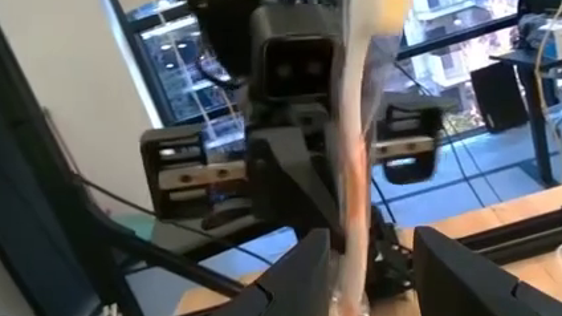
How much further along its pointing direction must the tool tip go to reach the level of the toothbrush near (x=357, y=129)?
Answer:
Approximately 5.4 centimetres.
